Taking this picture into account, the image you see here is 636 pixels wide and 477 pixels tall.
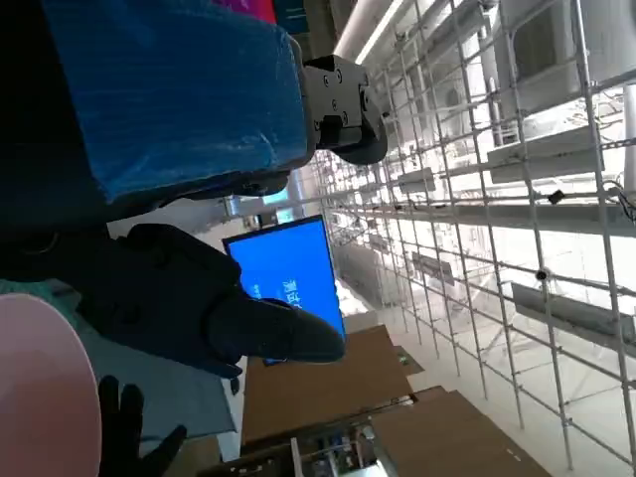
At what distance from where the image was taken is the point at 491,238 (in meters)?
3.52

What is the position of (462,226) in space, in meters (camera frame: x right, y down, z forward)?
(1.534, -0.158, 4.098)

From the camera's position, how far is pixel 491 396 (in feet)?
12.85

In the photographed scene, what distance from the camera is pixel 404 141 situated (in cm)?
479.5

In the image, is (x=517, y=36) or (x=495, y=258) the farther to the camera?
(x=495, y=258)

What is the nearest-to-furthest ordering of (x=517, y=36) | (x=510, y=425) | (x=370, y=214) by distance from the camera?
(x=517, y=36) < (x=510, y=425) < (x=370, y=214)

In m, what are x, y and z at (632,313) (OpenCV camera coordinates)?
(2.020, 0.464, 2.469)

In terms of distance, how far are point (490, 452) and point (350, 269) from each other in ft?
10.79

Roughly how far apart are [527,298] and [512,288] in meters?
0.17

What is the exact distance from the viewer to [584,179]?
254.8 centimetres

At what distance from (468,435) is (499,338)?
120.7cm

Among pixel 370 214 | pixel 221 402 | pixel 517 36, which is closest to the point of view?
pixel 221 402

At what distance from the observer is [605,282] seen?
8.595ft

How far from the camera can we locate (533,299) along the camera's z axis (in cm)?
332.8

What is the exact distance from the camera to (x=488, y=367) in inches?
154.10

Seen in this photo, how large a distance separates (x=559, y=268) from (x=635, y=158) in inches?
41.33

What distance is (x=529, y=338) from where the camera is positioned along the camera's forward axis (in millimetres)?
3471

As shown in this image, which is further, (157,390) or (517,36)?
(517,36)

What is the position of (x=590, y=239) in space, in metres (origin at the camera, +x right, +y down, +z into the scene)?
(1.883, -0.007, 2.653)

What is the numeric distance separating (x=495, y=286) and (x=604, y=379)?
119.7 cm

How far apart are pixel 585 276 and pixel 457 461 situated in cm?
161.8

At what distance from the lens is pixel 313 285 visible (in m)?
1.37

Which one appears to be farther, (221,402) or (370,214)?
(370,214)
